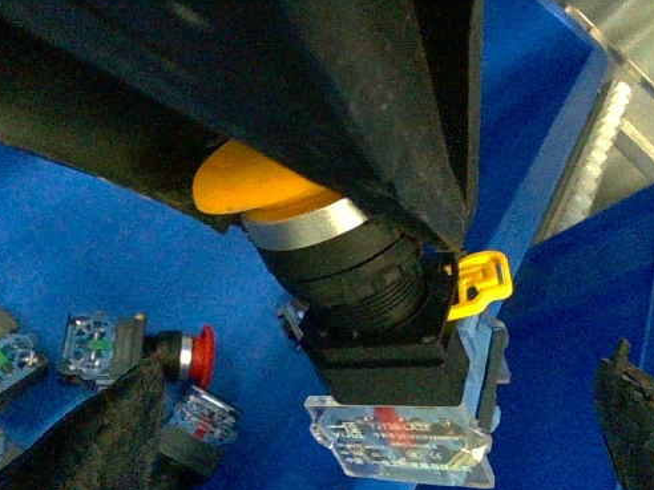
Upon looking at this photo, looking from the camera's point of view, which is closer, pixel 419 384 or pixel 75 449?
pixel 75 449

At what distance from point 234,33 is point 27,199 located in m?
0.326

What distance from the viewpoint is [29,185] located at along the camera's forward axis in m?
0.327

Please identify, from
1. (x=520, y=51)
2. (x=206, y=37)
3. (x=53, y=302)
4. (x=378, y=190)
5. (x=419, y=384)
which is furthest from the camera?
(x=520, y=51)

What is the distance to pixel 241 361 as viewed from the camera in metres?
0.337

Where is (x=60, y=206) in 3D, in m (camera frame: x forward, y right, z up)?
(0.331, -0.167, 0.024)

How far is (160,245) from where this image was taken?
14.10 inches

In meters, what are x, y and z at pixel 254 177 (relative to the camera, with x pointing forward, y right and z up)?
(0.083, -0.011, 0.010)

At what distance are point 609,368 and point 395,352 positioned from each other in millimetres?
39

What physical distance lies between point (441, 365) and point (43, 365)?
0.745 feet

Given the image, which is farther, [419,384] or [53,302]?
[53,302]

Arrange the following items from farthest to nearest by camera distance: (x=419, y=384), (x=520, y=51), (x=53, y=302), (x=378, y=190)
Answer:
(x=520, y=51) → (x=53, y=302) → (x=419, y=384) → (x=378, y=190)

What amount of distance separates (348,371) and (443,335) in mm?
26

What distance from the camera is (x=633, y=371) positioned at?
0.091m

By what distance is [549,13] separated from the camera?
43.0 cm

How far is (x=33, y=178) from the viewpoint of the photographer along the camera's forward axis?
1.082 ft

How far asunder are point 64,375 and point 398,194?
25.3cm

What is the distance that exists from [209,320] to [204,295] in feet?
0.062

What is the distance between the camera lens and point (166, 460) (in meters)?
0.258

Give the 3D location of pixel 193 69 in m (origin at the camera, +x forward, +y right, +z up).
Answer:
(0.050, -0.012, 0.016)

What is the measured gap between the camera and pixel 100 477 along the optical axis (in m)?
0.079

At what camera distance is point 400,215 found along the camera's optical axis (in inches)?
2.98
